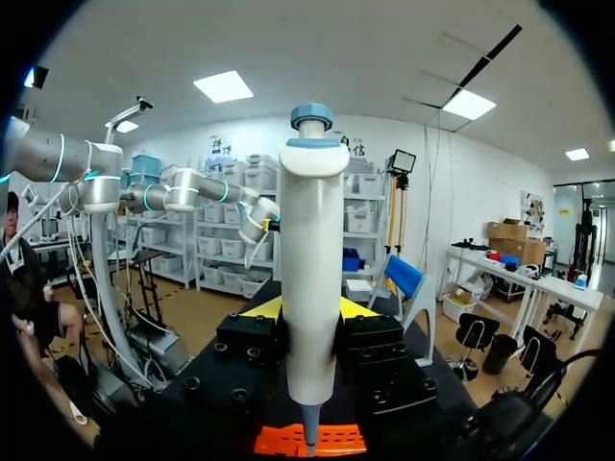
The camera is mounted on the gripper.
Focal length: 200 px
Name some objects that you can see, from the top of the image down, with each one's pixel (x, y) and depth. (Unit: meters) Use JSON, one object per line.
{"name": "blue bin", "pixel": [149, 180], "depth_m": 2.720}
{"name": "white shelf", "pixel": [176, 249], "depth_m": 2.433}
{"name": "white desk", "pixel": [476, 259], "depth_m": 1.709}
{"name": "blue bin", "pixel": [351, 260], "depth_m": 2.122}
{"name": "white shelf", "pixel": [179, 276], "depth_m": 2.474}
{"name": "white shelf", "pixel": [202, 283], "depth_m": 2.424}
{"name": "cardboard box", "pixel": [459, 294], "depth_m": 1.796}

